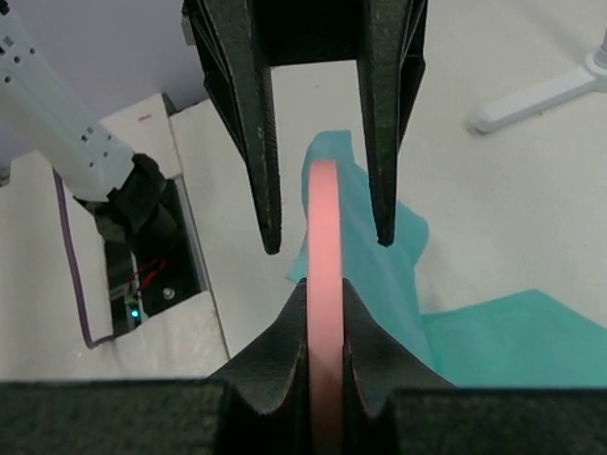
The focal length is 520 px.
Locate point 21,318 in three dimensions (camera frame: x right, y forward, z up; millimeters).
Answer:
(-357, 680, -115)

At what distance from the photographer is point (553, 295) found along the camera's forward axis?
50.7 cm

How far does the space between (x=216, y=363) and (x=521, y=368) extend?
0.310m

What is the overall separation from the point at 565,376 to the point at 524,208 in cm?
19.9

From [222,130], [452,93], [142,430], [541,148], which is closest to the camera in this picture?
[142,430]

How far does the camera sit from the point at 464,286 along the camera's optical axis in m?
0.540

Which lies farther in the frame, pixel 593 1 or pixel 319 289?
pixel 593 1

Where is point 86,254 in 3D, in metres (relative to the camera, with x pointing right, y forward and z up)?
(-0.290, 0.712, -0.036)

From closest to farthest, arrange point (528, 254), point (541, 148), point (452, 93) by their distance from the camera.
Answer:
point (528, 254)
point (541, 148)
point (452, 93)

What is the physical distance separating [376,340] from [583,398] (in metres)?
0.066

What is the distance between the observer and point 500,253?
0.548 metres

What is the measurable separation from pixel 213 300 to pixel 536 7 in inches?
24.40

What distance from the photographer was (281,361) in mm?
89

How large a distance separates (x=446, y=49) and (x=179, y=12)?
15.58 inches

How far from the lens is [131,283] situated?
26.06 inches

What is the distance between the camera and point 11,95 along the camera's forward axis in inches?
17.29

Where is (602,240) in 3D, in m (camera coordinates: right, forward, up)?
(0.311, 0.522, -0.013)

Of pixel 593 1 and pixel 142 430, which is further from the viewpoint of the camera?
pixel 593 1

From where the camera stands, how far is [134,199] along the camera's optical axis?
0.566m

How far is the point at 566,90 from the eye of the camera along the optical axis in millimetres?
616

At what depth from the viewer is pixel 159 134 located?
2.625ft

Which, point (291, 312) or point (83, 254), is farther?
point (83, 254)

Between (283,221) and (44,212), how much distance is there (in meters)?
0.374
